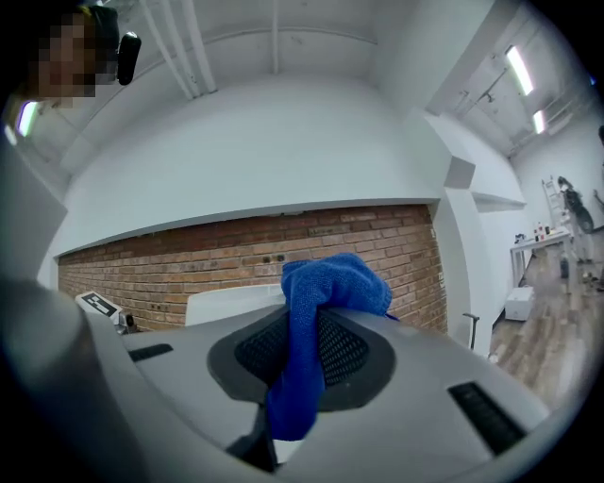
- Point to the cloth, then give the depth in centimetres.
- (304, 325), 9.4 centimeters
